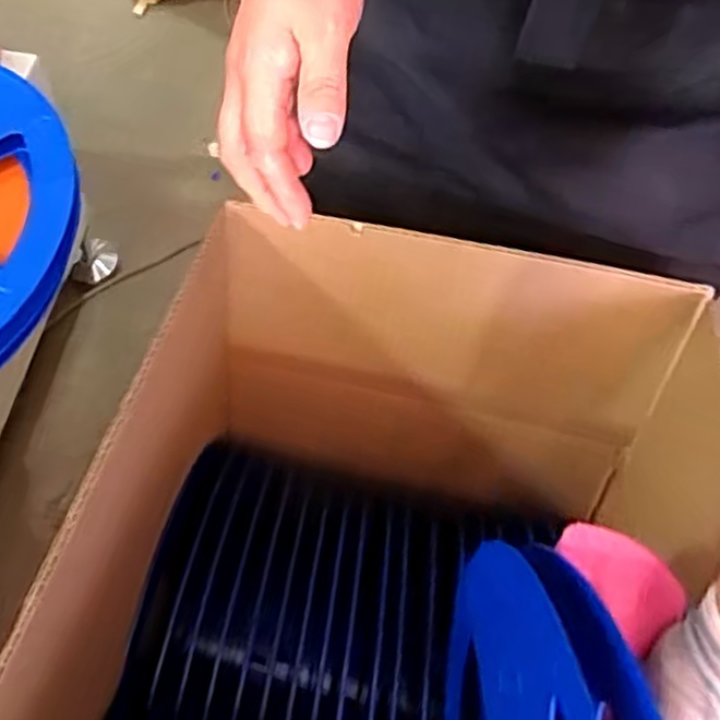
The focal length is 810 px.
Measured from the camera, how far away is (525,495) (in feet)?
2.59

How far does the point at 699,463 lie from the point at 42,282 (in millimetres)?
521

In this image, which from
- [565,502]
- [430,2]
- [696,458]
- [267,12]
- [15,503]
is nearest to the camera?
[267,12]

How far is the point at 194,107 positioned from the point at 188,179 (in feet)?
0.47

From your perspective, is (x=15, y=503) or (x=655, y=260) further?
(x=15, y=503)

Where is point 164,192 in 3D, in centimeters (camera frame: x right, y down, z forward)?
(-31.0, -26.3, 123.0)

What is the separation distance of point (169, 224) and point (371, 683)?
0.78m

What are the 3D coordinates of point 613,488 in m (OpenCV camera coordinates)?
(0.210, 0.100, 0.764)

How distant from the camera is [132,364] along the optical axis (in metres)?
1.09

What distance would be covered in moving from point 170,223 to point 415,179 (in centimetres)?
65.0

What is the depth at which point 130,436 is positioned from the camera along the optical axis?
1.649ft

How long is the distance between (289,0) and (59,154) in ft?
0.91

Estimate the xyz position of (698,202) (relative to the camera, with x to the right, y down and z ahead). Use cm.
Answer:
(21.6, -10.6, 54.9)

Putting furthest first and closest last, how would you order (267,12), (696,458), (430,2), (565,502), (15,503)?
1. (15,503)
2. (565,502)
3. (696,458)
4. (430,2)
5. (267,12)

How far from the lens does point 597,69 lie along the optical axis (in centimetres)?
47.7

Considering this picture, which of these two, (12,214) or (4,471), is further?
(4,471)

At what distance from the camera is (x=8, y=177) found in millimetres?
577

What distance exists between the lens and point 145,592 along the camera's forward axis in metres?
0.63

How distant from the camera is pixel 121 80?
4.383ft

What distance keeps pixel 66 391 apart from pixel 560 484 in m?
0.64

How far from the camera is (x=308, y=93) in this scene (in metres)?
0.35

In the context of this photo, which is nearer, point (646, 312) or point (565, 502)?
point (646, 312)

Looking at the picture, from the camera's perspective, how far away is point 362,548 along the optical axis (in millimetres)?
683
